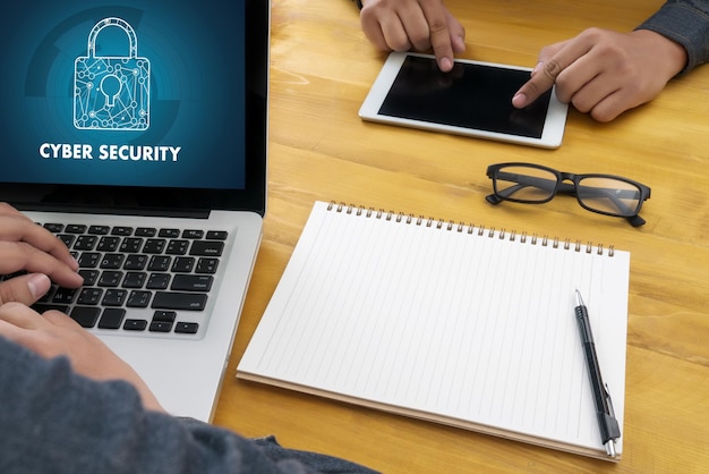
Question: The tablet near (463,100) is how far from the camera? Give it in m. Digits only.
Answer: 1.112

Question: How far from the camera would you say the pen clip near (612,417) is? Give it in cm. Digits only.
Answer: 78.5

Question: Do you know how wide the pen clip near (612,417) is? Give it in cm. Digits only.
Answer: 0.5

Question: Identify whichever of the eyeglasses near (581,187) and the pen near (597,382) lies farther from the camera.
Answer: eyeglasses

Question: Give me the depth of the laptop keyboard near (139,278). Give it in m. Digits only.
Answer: 0.867

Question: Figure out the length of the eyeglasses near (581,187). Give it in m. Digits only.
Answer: 0.140

